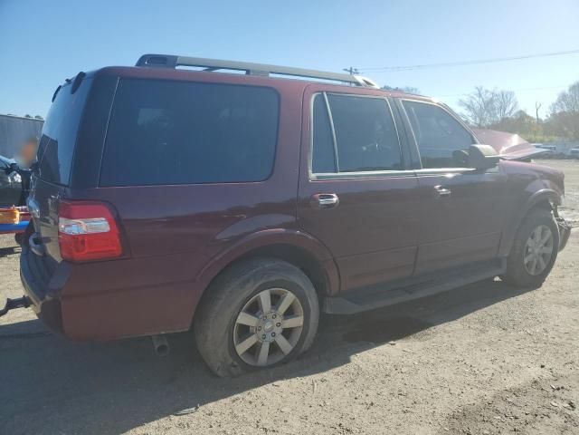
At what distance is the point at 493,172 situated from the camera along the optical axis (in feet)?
14.3

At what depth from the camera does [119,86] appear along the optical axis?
2645 millimetres

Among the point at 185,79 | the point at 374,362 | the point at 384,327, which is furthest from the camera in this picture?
the point at 384,327

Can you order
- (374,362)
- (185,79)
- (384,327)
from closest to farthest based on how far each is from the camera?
(185,79) < (374,362) < (384,327)

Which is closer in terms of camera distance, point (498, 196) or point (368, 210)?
point (368, 210)

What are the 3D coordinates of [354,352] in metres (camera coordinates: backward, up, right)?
(-3.52, -1.03, 0.50)

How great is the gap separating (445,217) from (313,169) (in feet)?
4.68

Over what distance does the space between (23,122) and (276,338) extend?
678 inches

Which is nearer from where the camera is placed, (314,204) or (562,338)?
(314,204)

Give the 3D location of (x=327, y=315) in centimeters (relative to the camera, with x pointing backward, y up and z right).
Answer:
(-431, -92, 36)

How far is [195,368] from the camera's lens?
324cm

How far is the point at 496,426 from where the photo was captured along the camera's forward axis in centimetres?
259

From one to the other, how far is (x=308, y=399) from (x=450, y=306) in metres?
2.21

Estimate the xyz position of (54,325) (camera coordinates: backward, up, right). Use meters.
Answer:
(-2.57, -0.61, -1.32)

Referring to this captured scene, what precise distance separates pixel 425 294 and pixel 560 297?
1.89 metres

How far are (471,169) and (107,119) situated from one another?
312 centimetres

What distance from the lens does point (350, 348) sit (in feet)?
11.8

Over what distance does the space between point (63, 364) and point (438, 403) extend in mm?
2601

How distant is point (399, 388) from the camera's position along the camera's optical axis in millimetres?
2998

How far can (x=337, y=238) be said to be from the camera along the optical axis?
3297 millimetres

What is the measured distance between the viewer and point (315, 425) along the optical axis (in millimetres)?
2596

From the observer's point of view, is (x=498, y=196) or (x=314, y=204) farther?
(x=498, y=196)

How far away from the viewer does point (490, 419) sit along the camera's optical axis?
2662mm
